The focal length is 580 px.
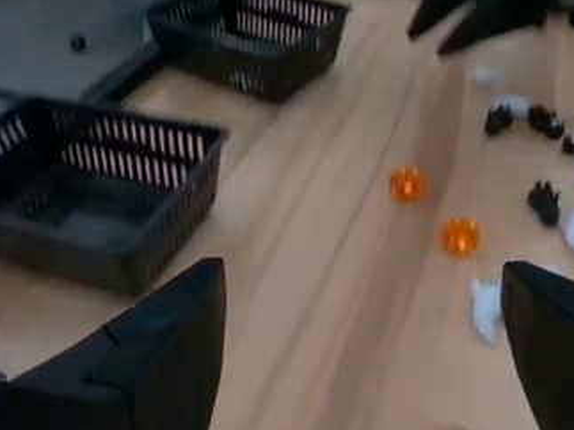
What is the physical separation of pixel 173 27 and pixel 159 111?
7.0cm

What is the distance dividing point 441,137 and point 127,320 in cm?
37.4

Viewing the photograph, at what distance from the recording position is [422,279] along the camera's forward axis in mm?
318

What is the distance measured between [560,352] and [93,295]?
285 millimetres

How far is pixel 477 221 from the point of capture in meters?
0.35

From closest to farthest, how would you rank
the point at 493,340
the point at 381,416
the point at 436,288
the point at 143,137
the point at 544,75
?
the point at 381,416
the point at 493,340
the point at 436,288
the point at 143,137
the point at 544,75

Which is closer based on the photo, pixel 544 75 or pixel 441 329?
pixel 441 329

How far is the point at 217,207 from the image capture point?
37.7 cm

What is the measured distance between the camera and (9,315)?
322 mm

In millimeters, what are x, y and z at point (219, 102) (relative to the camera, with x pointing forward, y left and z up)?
(479, 55, 93)

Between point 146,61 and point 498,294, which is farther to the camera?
point 146,61

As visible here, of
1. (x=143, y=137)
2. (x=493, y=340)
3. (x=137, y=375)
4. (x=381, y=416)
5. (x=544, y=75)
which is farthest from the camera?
(x=544, y=75)

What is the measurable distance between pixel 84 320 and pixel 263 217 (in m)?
0.12

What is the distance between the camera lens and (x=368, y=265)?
1.079 ft

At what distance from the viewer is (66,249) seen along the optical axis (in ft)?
0.98

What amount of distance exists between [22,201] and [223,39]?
0.19 m

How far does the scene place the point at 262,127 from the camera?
0.45 m

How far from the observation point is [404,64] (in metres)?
0.51

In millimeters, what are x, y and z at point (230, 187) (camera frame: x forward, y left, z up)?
(393, 37, 19)

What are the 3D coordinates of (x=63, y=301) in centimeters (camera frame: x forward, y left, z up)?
(32.7, 12.1, -4.7)

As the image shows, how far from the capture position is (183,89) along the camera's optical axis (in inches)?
19.60

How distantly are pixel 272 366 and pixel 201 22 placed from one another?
14.85 inches

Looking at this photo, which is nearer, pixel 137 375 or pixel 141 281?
pixel 137 375
